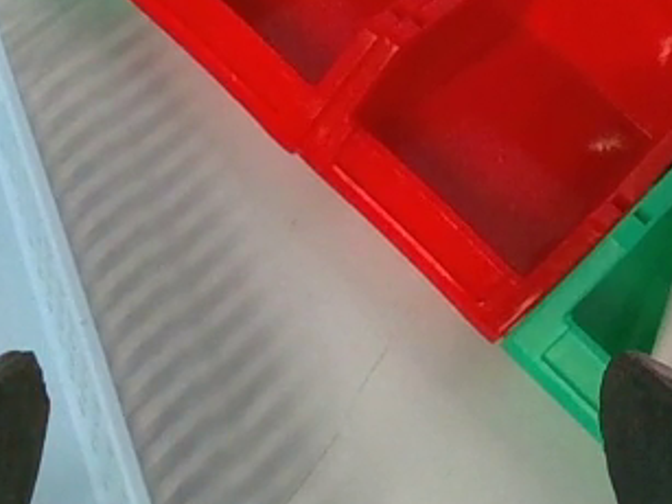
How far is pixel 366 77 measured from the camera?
0.393 meters

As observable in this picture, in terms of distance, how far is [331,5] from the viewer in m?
0.491

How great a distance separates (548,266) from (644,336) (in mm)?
87

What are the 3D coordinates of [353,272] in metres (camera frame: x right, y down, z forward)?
(0.008, 0.010, 0.427)

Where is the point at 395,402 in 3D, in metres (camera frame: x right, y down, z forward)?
(0.025, 0.064, 0.403)

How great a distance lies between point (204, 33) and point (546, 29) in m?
0.185

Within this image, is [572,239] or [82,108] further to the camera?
[82,108]

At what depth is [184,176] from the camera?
17.01 inches

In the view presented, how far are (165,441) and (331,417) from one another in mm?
69

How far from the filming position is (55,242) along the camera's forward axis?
0.317 m

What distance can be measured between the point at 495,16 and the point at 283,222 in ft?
0.485

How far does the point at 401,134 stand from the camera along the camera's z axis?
0.459 metres

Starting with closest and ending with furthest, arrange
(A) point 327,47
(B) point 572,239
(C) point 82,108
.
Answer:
1. (B) point 572,239
2. (C) point 82,108
3. (A) point 327,47

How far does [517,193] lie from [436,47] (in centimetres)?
8.4

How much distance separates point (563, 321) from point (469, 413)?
0.204 feet

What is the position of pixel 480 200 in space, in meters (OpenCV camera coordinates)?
(0.069, -0.025, 0.453)

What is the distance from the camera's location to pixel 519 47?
501mm

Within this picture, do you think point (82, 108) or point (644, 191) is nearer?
point (644, 191)

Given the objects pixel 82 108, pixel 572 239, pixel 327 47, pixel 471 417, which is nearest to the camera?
pixel 572 239

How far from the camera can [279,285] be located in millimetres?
417

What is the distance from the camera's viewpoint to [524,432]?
409 millimetres

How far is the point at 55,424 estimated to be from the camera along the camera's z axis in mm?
366
